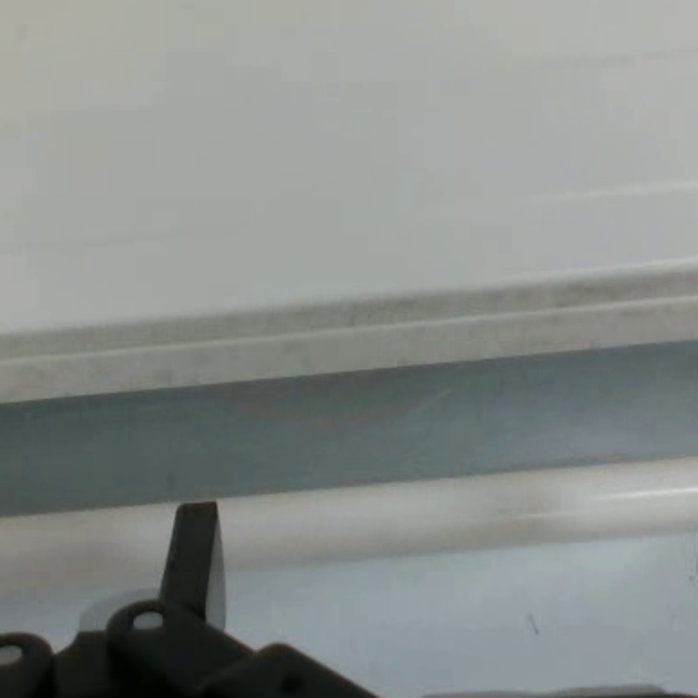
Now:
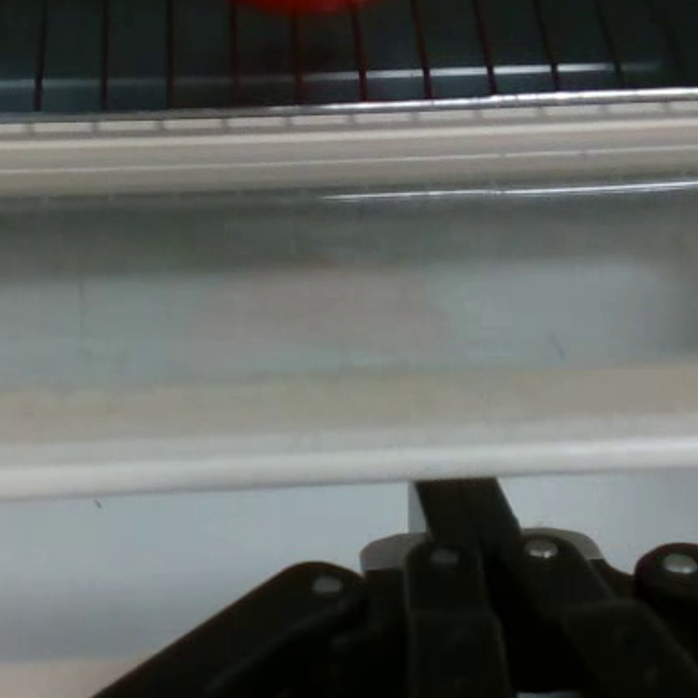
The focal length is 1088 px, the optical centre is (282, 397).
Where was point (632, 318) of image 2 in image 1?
[588, 617]
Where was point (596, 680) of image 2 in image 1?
on the gripper
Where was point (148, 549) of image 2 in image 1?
out of view
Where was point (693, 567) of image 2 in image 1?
on the gripper
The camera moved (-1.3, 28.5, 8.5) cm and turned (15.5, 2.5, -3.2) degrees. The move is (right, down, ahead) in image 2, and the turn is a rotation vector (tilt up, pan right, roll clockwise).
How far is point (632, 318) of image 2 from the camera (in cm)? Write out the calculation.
Same point in image 1: (588, 617)
Lens distortion: small
Corrected for the turn = (588, 617) rotated by (-15.5, -2.5, 3.2) degrees = (543, 963)
Parallax in y = 963 - 318 = 645 px
Pixels from centre = 963 - 397 = 566 px
Depth = (focal length × move down - pixels from centre × move ahead) / parallax = (1088 × 28.5 - 566 × 8.5) / 645 = (31008 - 4811) / 645 = 26197 / 645 = 40.6 cm
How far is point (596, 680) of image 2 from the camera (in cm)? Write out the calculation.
Same point in image 1: it moves with the camera, so can't triangulate
Estimated depth ≈ 11.3 cm
